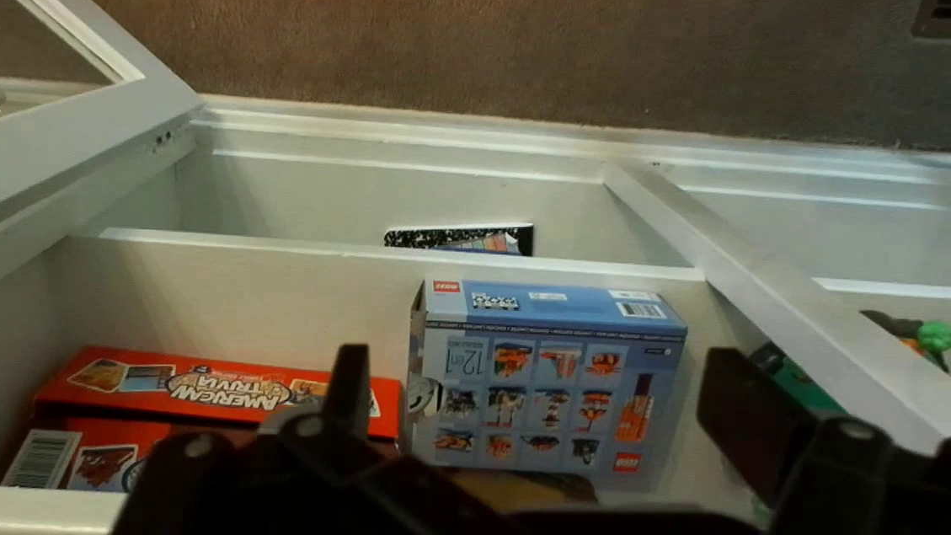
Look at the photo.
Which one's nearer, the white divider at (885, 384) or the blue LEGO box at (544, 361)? That would be the white divider.
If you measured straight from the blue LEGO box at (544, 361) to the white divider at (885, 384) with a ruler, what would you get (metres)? Looks like 0.198 metres.
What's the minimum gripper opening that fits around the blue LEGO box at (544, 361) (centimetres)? About 19.4 centimetres.
